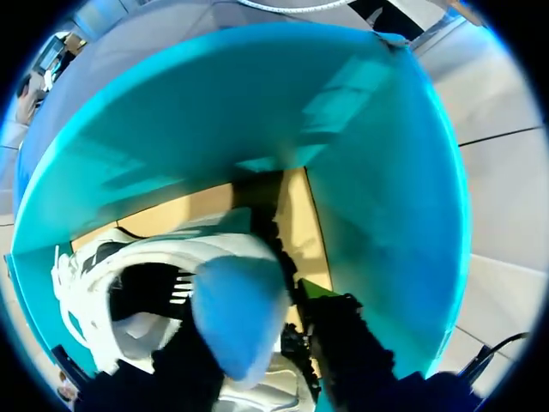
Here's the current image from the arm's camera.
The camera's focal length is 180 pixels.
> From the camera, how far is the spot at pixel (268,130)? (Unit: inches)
roughly 3 inches
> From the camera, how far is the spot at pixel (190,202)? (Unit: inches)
roughly 6 inches
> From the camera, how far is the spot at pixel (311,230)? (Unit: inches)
roughly 6 inches
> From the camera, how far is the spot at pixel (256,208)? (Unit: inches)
roughly 6 inches
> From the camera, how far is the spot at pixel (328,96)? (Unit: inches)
roughly 2 inches
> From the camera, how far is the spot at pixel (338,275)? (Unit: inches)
roughly 5 inches
